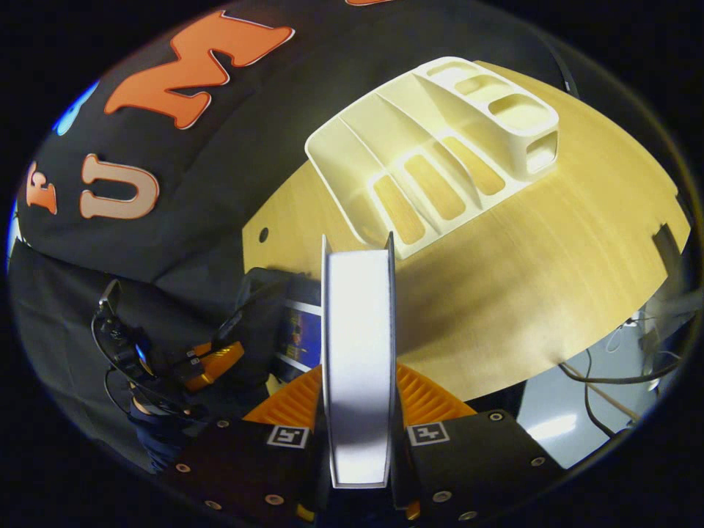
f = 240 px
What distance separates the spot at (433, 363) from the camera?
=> 12.8 inches, roughly.
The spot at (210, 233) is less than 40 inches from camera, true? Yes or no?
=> yes
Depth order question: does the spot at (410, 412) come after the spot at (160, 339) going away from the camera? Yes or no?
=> no
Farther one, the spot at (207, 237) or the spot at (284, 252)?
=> The spot at (207, 237), I'd say.
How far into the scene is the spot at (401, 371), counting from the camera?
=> 5.0 inches or so.
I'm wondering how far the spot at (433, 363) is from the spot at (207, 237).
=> It comes to 35.0 inches.
